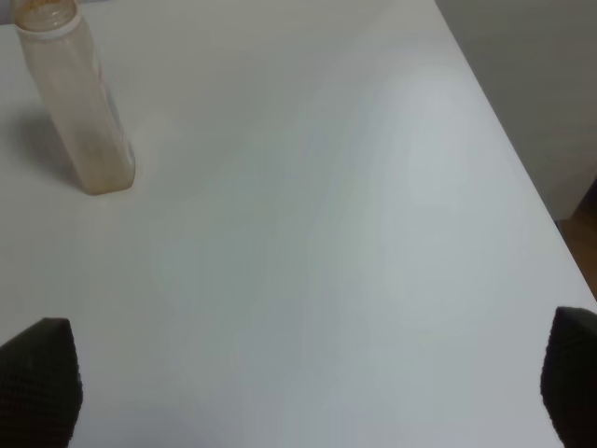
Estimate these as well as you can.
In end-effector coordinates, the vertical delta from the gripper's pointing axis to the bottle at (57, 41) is 4.1 cm up.
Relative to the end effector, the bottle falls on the left.
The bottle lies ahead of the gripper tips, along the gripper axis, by 27.9 cm.
